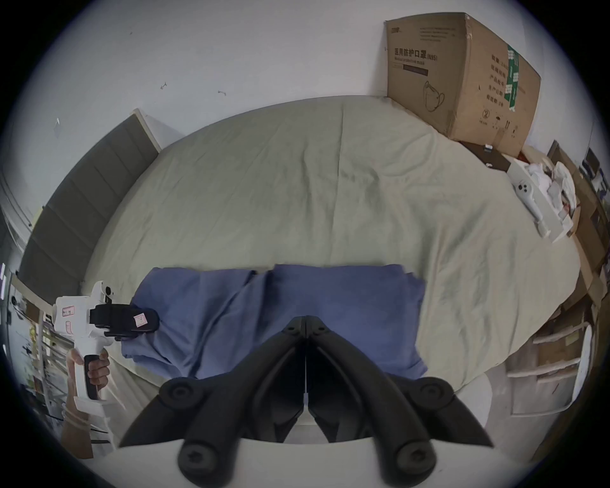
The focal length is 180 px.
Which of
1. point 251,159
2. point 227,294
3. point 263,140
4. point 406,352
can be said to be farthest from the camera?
point 263,140

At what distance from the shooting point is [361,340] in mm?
167

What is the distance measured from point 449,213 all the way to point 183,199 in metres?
0.60

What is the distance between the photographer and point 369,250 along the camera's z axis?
24.2 centimetres

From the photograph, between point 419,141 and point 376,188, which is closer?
point 376,188

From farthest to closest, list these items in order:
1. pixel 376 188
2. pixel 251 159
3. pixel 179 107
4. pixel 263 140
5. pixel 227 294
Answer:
pixel 179 107 → pixel 263 140 → pixel 251 159 → pixel 376 188 → pixel 227 294

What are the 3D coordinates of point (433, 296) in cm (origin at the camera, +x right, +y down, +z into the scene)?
(16.6, 6.7, 18.9)

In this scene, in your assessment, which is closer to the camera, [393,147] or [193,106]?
[393,147]

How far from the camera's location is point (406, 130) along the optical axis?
1.450 feet

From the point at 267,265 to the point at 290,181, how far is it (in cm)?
18.5

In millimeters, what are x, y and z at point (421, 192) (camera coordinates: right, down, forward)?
(219, -98, 287)

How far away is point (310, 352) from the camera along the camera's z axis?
0.271 feet

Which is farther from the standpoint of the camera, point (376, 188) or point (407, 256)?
point (376, 188)

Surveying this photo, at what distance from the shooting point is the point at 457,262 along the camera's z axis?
0.675 feet

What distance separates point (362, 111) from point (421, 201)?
53.1 cm

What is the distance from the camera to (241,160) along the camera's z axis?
44.2cm

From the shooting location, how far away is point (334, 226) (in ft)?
0.89

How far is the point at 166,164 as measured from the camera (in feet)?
2.01

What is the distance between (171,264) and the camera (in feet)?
0.94

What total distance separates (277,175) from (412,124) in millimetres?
529

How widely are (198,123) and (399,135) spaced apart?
109.9 centimetres

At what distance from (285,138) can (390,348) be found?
0.55 meters

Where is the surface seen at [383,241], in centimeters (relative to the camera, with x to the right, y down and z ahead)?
(11.3, -0.4, 24.5)
